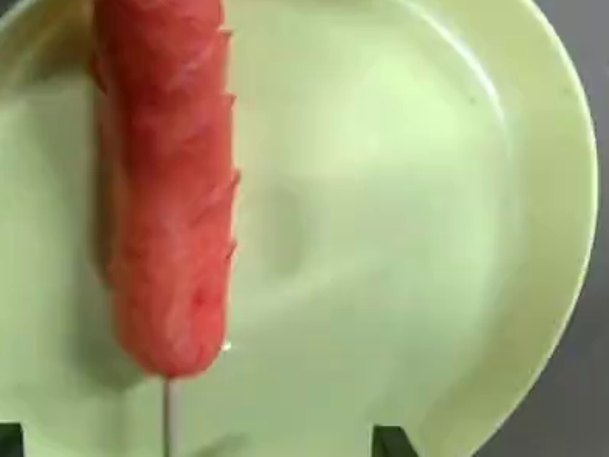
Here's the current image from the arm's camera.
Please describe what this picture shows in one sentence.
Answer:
The picture shows a scored red sausage on a thin stick lying on a pale yellow-green plate, which sits on a grey surface, with dark tips visible at the bottom edge of the view.
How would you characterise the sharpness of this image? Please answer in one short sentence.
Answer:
The image is somewhat blurry, with soft detail throughout.
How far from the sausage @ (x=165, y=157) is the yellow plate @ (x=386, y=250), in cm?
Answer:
about 7.8cm
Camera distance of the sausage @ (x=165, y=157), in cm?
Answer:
about 12.5cm
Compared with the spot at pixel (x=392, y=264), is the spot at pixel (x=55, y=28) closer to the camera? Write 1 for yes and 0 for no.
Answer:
1
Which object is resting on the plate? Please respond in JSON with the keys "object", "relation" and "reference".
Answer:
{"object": "sausage on a stick", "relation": "on", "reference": "plate"}
